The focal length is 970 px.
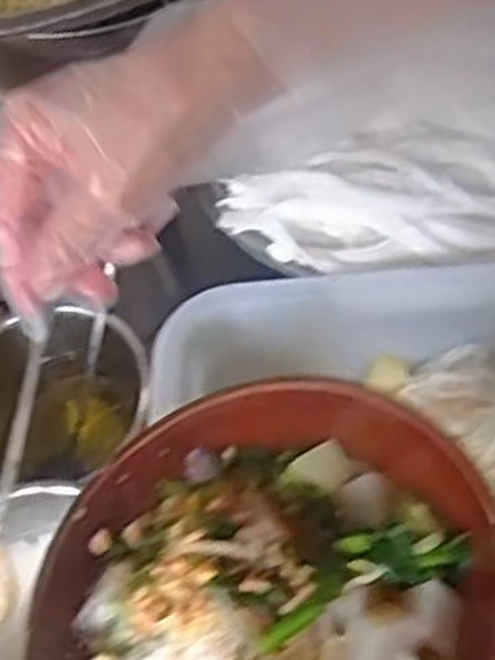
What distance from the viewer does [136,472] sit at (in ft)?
1.410

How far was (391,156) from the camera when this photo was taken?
546 millimetres

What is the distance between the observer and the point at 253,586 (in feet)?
1.185

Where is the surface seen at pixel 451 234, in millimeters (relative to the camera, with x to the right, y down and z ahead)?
(114, -54, 539)

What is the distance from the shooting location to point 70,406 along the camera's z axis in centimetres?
61.0

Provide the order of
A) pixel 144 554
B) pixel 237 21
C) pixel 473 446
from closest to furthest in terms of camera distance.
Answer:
pixel 237 21, pixel 144 554, pixel 473 446

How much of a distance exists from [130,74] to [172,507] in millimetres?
178

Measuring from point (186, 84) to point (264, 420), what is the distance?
6.07 inches

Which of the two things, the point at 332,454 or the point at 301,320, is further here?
the point at 301,320

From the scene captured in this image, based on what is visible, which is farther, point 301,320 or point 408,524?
point 301,320

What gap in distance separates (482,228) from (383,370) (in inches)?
4.03

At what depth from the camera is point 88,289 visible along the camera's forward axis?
0.411 meters

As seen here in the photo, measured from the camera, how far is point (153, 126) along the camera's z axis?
369mm

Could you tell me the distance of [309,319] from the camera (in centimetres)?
53.8

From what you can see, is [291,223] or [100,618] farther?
[291,223]

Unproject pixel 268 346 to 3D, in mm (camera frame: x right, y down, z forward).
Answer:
(12, 9, 540)

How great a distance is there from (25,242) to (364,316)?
21.5cm

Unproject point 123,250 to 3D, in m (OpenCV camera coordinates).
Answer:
(-0.051, -0.033, 0.400)

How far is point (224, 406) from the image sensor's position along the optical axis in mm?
436

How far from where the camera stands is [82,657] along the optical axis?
1.277 feet

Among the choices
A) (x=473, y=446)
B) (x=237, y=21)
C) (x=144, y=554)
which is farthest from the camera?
(x=473, y=446)

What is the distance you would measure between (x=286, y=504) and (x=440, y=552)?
6.7cm

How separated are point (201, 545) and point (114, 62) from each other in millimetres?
187
